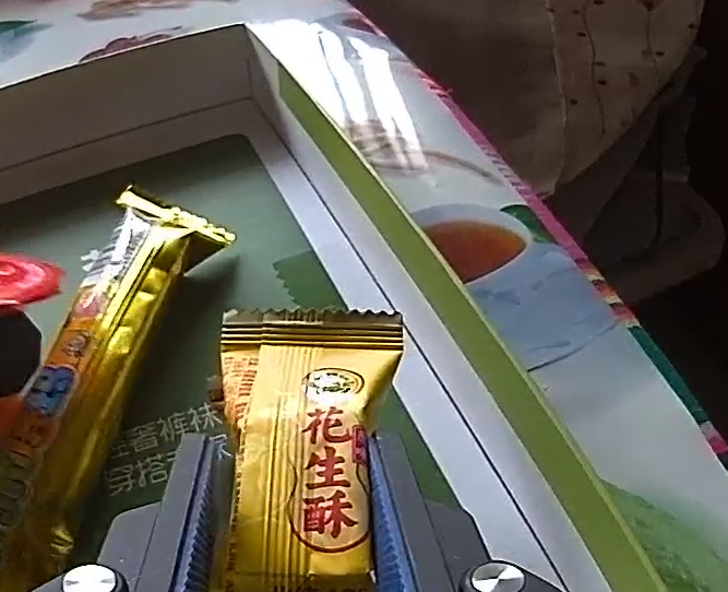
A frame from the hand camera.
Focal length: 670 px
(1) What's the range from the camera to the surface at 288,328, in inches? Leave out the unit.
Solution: 5.5
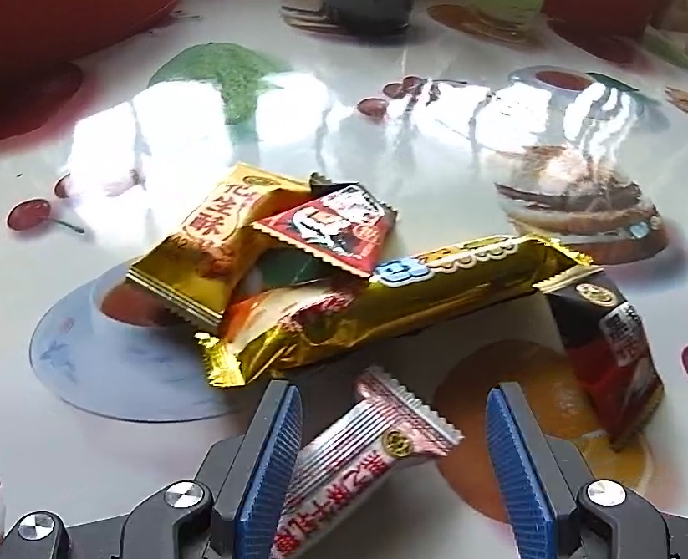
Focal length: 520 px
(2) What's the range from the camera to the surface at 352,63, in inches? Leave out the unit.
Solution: 11.2
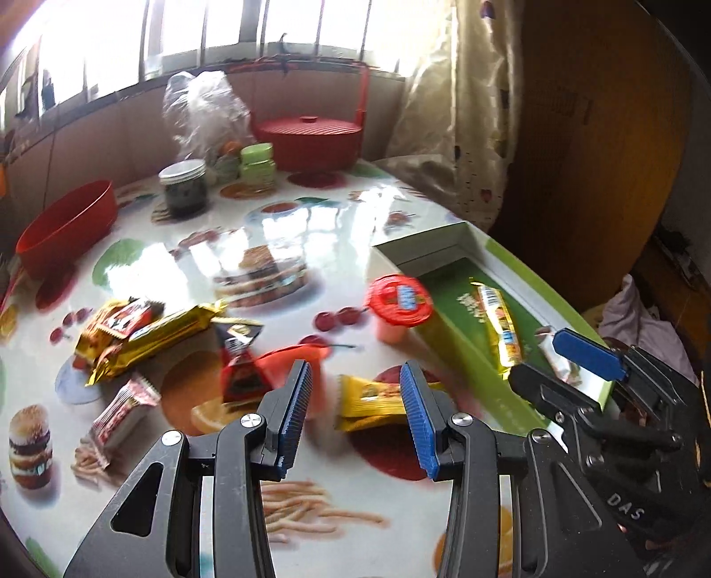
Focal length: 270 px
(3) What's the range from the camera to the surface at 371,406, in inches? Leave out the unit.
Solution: 6.3
